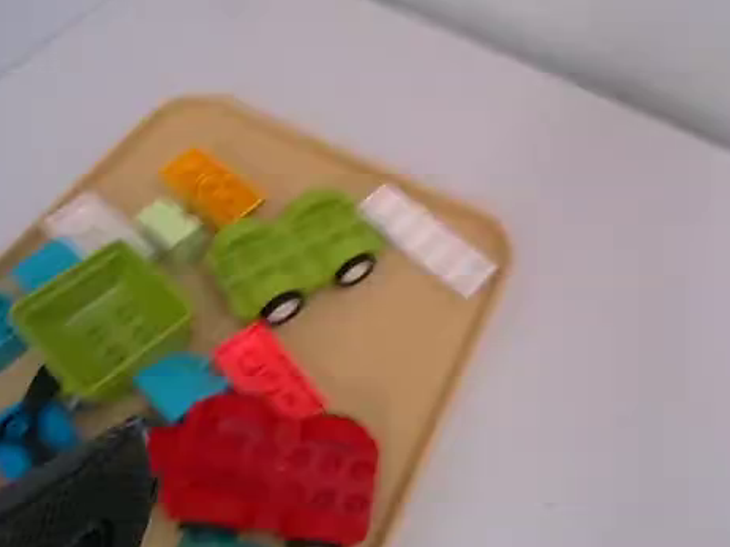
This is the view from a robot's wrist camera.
(1) Reading the picture upward from its lower edge, which comes last, the red vehicle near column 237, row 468 or the orange block near column 195, row 176?
Solution: the orange block
(2) Cropping away the upper part of the picture bit by bit, which of the red vehicle or the orange block near column 195, row 176 is the last to remain?
Solution: the red vehicle
(3) Suppose a camera move to centre the red vehicle is too small. Which side of centre will the red vehicle still be on, left or right?
Solution: left
(4) In a per-half count of items, which half's total, right or left, does the red vehicle not add to?
Solution: right
